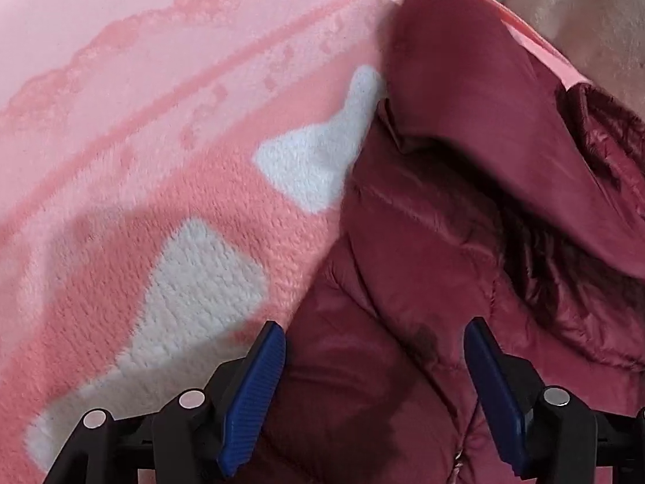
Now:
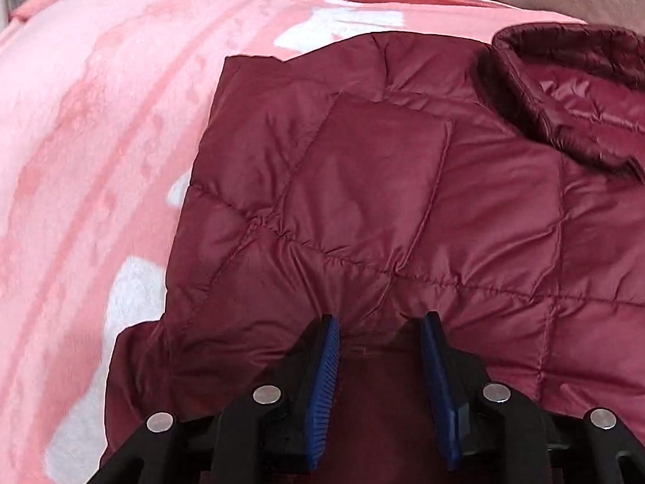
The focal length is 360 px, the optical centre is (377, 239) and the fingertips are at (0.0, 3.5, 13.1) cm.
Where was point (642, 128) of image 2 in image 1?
[626, 177]
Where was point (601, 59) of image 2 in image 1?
[618, 129]
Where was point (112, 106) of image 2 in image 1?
out of view
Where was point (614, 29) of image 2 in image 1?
[636, 116]
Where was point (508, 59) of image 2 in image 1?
[581, 99]
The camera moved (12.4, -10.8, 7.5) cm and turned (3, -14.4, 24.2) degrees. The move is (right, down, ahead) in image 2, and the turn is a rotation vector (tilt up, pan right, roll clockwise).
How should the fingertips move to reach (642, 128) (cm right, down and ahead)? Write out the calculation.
Match in image 1: (626, 177)
Lens distortion: too large to triangulate
Depth by eye: about 20.3 cm
Right of the camera: about 19.6 cm
Down from the camera: about -8.1 cm
Offset = (right, down, depth) - fingertips = (19.6, -8.1, 20.3) - (0.0, 3.5, 13.1) = (19.6, -11.6, 7.2) cm
Between the fingers? no
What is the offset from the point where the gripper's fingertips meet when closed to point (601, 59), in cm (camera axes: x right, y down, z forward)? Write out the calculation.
Match in image 1: (618, 129)
Lens distortion: too large to triangulate
Depth by eye: about 21.4 cm
Right of the camera: about 17.4 cm
Down from the camera: about -13.9 cm
Offset = (right, down, depth) - fingertips = (17.4, -13.9, 21.4) - (0.0, 3.5, 13.1) = (17.4, -17.4, 8.3) cm
Between the fingers? no
